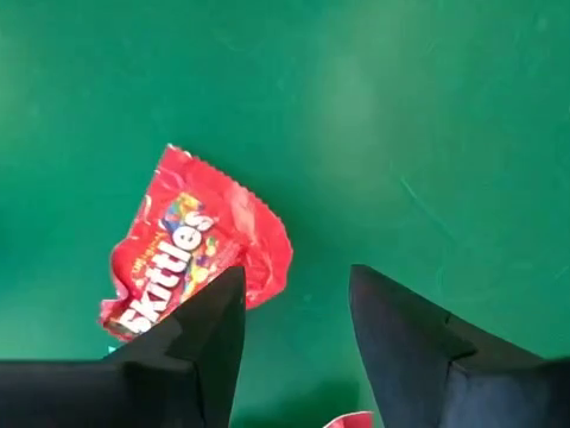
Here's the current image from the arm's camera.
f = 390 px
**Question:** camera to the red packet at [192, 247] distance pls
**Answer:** 0.148 m

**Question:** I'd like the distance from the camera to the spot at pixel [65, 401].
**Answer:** 0.035 m

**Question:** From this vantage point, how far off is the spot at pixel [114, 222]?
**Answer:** 0.161 m

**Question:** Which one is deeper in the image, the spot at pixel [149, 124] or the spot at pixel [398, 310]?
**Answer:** The spot at pixel [149, 124]

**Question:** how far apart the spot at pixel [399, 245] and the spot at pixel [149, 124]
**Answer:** 0.115 m

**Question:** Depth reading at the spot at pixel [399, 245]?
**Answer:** 0.158 m

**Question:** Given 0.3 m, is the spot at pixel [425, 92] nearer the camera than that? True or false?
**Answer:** True

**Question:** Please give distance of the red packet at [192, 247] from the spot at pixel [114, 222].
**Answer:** 0.041 m

